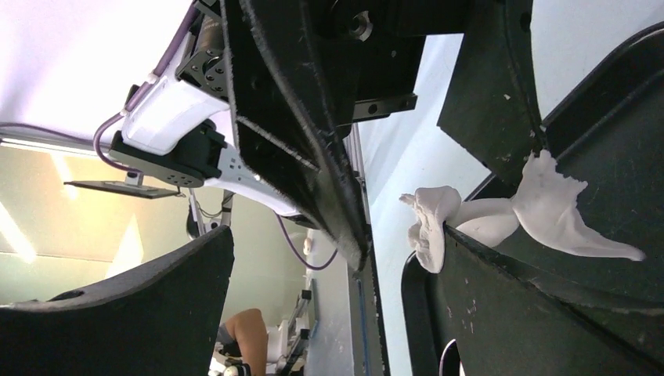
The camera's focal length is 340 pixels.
Operator: From where this photo was taken, how far away is the spot at (319, 241)?
Robot: 42.1 in.
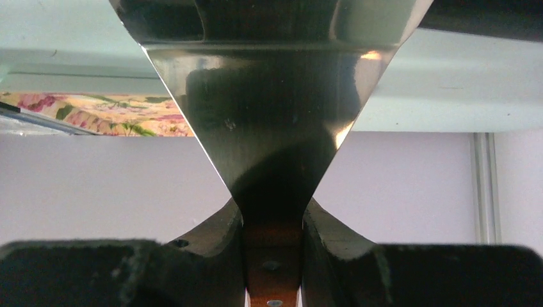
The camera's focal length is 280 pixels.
Operator: From where this photo was taken, how far away is the spot at (364, 25)?
Robot: 2.3 in.
